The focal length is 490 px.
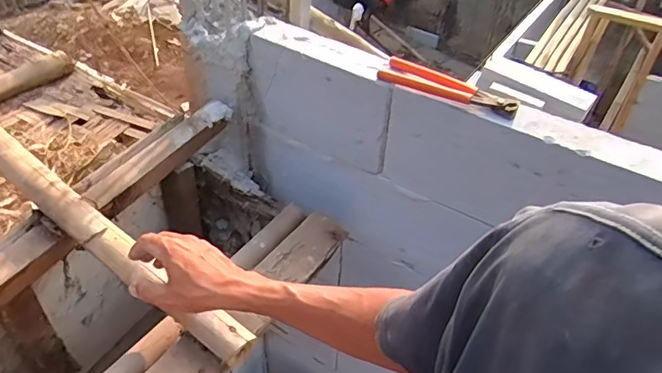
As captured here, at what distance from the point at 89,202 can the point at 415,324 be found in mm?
572

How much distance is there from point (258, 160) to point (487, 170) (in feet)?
1.700

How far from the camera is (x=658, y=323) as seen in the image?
0.641ft

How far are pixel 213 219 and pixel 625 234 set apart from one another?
3.493 ft

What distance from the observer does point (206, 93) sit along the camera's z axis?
104.4 cm

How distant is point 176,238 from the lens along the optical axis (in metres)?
0.562

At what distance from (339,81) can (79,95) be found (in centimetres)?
75.0

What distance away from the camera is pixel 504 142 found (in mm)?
748

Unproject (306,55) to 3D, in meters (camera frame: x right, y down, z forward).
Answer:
(-0.044, -0.234, 0.879)

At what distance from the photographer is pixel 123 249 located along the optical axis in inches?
28.02

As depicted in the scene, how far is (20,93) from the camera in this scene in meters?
1.199

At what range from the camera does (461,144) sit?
0.795 m

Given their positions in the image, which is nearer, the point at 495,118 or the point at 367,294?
the point at 367,294

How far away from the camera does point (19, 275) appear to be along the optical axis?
705 mm

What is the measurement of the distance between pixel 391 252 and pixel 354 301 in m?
0.536

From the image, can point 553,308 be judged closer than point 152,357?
Yes

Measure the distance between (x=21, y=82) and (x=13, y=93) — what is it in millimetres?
35

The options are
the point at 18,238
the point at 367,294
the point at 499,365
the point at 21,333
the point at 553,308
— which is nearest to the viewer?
the point at 553,308

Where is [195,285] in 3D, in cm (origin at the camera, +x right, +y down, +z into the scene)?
(-14.5, 10.5, 52.5)

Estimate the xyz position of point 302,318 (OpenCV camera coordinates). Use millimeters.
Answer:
(-30, 139, 517)

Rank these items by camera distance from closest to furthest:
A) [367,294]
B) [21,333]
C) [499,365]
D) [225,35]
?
[499,365] < [367,294] < [21,333] < [225,35]

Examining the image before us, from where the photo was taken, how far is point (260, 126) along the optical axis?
3.418 feet

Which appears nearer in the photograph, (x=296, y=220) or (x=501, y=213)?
(x=501, y=213)
